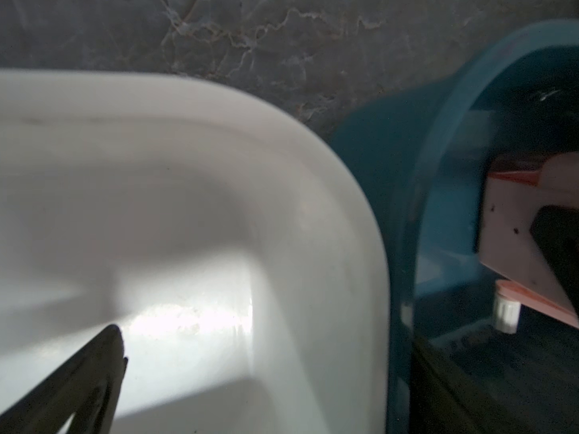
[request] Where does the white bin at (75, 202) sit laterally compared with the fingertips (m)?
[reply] left: 0.063 m
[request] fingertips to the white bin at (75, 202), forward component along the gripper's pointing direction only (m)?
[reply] 0.020 m
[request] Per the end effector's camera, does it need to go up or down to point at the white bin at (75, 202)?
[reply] up
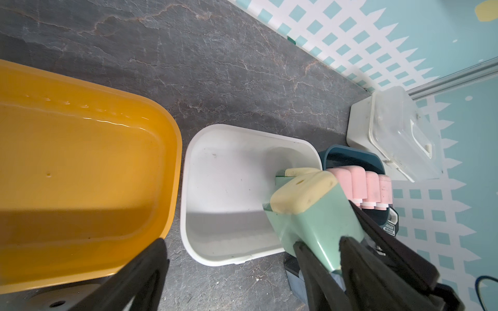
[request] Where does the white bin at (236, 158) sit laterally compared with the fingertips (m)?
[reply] left: 0.026 m
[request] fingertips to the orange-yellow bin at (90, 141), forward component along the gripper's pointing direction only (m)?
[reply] 0.127 m
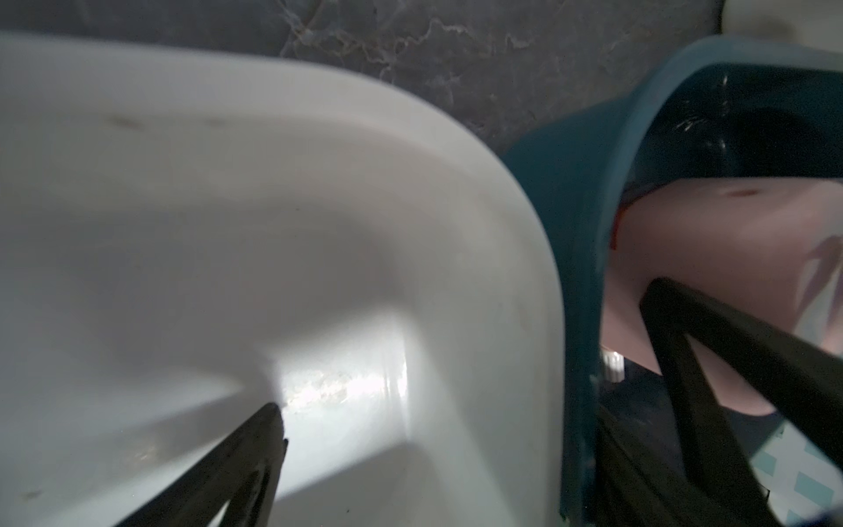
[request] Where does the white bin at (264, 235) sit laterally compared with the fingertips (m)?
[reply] left: 0.050 m
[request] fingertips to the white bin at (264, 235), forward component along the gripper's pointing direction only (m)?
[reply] 0.021 m
